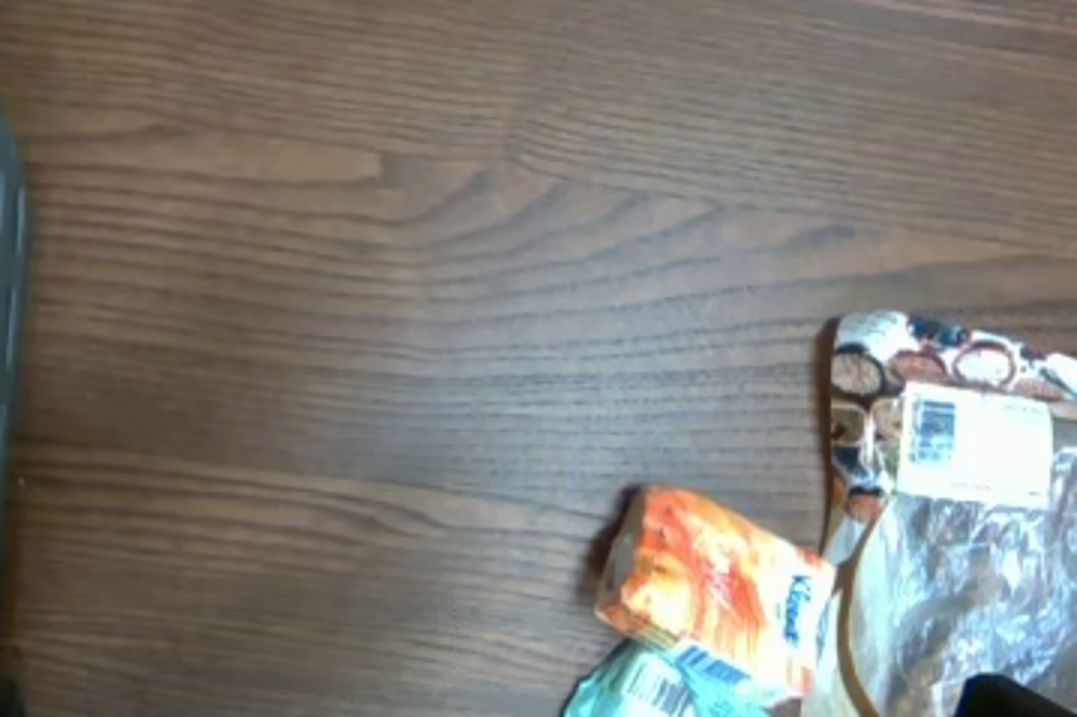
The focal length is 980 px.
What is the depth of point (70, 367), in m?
0.351
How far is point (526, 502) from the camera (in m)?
0.363
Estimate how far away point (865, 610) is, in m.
0.355
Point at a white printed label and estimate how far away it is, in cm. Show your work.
Position in the image: (973, 457)
Endpoints: (903, 438), (1052, 453)
Span in pixels = sqrt((1052 - 903)**2 + (453 - 438)**2) = 150 px
Physical span ~ 5.0 cm
Depth = focal length * physical span / span in pixels = 980 * 5.0 / 150 = 32.7 cm
